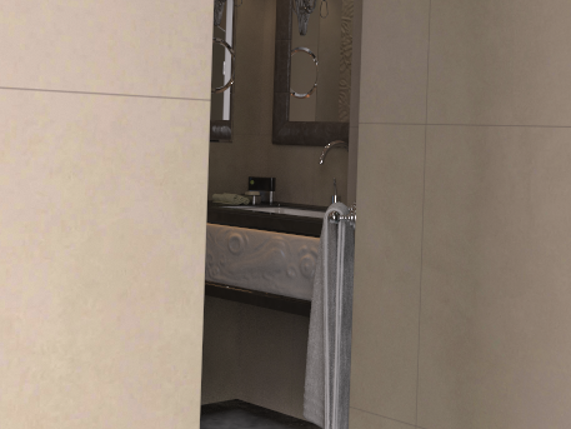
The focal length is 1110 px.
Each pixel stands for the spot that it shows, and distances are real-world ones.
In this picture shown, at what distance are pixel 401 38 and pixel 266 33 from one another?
2.45 metres

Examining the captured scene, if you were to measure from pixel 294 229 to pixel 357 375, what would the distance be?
4.49 ft

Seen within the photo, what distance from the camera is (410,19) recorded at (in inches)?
92.0

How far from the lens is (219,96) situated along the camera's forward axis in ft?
15.2

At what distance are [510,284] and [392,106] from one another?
1.57 ft

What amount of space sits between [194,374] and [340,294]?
1.59 meters

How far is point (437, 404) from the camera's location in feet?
7.56

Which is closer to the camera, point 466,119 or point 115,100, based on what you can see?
point 115,100

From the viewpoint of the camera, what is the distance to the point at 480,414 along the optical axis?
7.28 ft

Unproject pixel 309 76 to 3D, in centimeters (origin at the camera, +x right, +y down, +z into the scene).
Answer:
(10, -56, 452)

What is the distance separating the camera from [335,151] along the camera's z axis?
14.6 ft

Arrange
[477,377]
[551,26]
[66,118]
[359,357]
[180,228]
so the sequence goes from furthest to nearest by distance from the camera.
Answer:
[359,357] > [477,377] > [551,26] > [180,228] > [66,118]

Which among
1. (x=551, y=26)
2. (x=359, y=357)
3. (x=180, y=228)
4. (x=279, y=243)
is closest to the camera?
(x=180, y=228)

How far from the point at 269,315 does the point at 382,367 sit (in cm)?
225

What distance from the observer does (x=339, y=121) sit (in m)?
4.39

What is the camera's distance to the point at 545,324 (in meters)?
2.09

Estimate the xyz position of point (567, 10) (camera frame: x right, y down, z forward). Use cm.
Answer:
(53, -38, 203)

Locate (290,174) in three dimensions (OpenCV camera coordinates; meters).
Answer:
(0.02, -0.17, 4.65)

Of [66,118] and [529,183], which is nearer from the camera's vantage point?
[66,118]

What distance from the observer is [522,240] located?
6.98 feet

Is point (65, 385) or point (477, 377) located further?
point (477, 377)

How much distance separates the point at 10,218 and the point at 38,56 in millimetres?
157

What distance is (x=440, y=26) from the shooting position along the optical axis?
7.46 feet
